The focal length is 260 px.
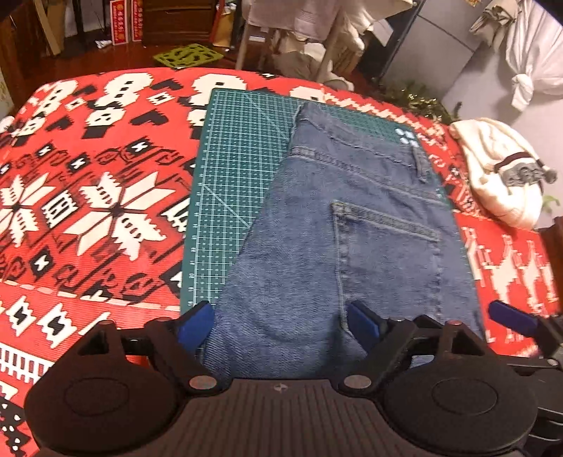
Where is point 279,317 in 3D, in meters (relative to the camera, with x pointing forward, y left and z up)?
(0.162, 0.001, -0.046)

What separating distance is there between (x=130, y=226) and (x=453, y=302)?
11.14 inches

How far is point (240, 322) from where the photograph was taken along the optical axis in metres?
0.153

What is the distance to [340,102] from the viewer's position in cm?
32.2

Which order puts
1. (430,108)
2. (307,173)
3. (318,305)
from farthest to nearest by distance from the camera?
1. (430,108)
2. (307,173)
3. (318,305)

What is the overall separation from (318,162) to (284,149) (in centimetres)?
5.7

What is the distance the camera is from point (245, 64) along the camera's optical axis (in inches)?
45.76

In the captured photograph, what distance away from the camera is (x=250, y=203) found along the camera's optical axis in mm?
210

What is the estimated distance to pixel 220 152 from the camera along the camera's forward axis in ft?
0.740

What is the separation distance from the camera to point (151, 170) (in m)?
0.204

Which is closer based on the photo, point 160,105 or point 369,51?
point 160,105

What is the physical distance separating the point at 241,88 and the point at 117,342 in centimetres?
31.8

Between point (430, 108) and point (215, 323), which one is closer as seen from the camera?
point (215, 323)

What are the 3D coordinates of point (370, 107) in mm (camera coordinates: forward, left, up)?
(335, -133, 206)

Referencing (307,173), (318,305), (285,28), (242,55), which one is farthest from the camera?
(242,55)

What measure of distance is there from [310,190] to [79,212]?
19.4 cm

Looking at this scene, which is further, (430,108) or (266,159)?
(430,108)

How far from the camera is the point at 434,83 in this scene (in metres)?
1.257

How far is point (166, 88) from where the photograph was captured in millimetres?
258

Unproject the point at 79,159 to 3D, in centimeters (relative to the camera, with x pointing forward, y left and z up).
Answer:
(19.1, 19.7, 8.5)

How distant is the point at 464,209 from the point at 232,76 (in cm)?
36.1

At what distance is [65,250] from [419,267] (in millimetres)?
292

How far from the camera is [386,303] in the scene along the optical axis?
0.605 ft
